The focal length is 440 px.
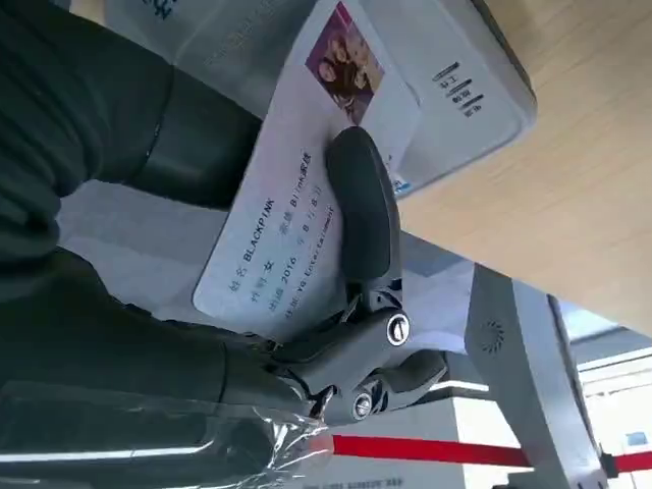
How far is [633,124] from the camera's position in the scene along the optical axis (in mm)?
160

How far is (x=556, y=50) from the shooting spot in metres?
0.134

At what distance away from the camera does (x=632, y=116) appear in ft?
0.511

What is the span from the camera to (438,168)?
146 millimetres

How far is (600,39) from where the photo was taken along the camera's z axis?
0.130m
